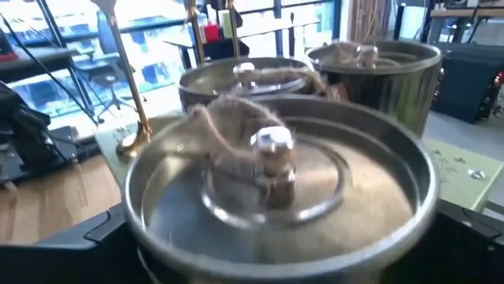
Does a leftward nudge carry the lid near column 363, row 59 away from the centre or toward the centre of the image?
toward the centre
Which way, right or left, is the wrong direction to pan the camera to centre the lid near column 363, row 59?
left
